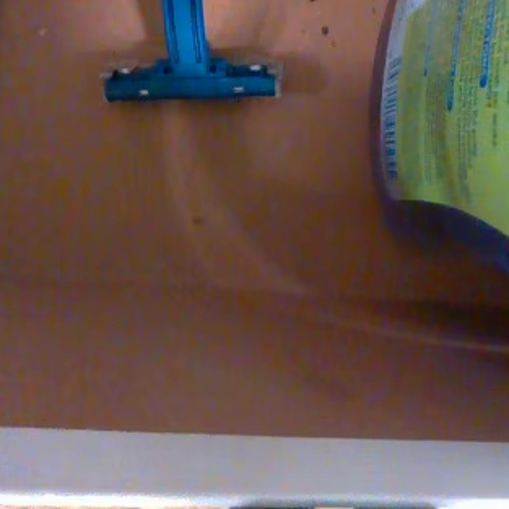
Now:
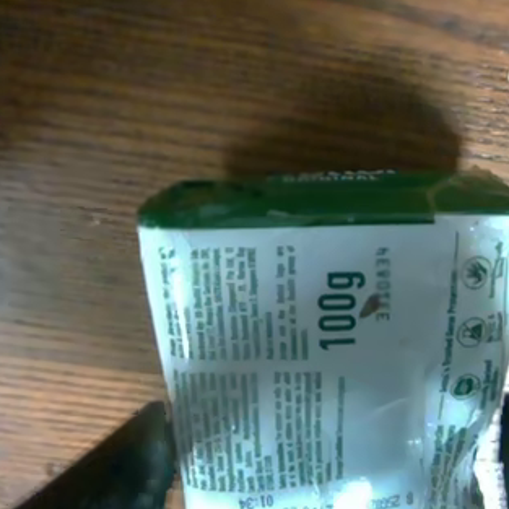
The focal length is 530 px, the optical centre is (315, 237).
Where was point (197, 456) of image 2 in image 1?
moved
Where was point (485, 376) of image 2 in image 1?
moved
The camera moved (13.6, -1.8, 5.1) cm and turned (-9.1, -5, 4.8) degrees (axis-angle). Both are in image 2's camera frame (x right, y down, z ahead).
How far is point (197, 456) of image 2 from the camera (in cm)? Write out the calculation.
Same point in image 1: it moved, so can't triangulate
Depth: about 7.7 cm
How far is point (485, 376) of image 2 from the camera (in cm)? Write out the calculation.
Same point in image 1: it moved, so can't triangulate
Depth: about 7.3 cm
